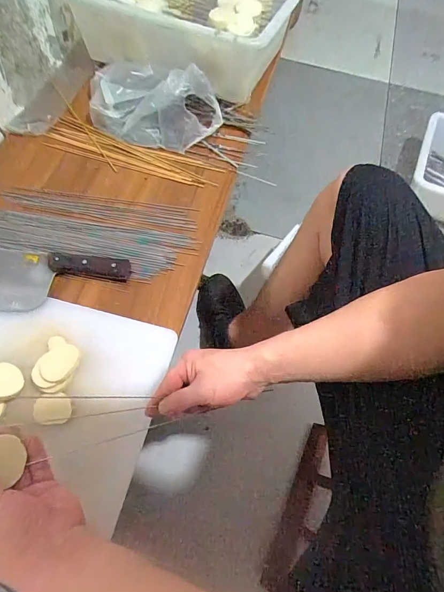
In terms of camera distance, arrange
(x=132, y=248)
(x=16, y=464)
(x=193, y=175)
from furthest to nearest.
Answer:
(x=193, y=175), (x=132, y=248), (x=16, y=464)

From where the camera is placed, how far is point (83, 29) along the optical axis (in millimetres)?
701

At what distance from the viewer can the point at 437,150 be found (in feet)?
3.350

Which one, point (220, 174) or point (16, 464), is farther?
point (220, 174)

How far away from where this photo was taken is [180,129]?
641 mm

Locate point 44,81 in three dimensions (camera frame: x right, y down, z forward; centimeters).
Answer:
(-35.1, -42.3, 69.7)

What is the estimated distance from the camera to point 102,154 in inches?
25.20

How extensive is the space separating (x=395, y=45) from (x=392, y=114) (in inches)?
12.36

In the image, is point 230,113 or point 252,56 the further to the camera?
point 230,113

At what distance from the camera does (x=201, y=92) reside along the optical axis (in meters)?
0.649

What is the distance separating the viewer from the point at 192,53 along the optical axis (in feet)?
2.174

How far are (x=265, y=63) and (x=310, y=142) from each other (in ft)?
1.222

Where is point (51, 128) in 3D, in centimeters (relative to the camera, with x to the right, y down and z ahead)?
(-32.2, -31.6, 66.7)

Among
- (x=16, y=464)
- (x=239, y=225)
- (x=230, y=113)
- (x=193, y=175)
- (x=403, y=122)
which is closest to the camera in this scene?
(x=16, y=464)

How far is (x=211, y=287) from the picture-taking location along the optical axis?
31.18 inches

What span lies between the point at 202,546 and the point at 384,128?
1.242 m

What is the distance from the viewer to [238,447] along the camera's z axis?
735 mm

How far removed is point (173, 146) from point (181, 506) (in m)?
0.672

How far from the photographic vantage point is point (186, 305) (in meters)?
0.539

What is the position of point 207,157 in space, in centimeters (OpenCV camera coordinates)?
(-2.7, -25.5, 65.0)

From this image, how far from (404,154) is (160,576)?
1.219 meters

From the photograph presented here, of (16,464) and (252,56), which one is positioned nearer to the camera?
(16,464)

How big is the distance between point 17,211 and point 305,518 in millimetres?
727
